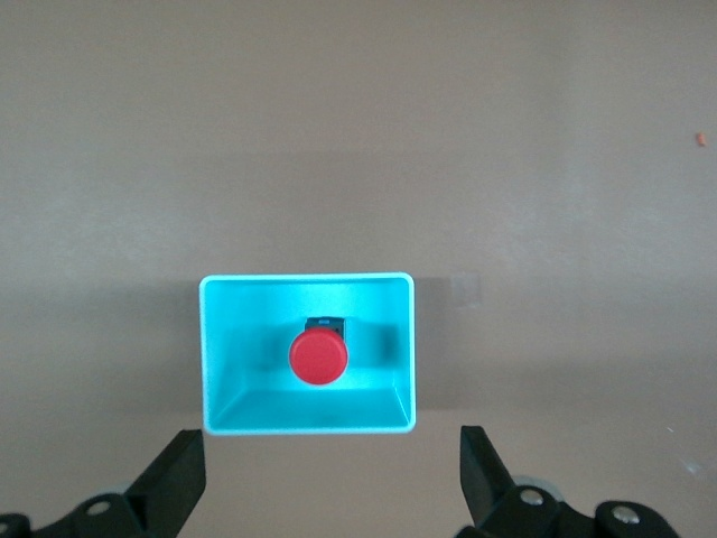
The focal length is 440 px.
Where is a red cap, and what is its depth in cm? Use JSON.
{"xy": [319, 356], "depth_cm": 28.2}
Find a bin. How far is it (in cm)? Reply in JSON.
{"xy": [409, 337], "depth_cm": 29.3}
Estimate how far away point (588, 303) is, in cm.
36.2
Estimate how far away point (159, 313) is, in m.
0.362
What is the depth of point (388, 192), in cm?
35.9
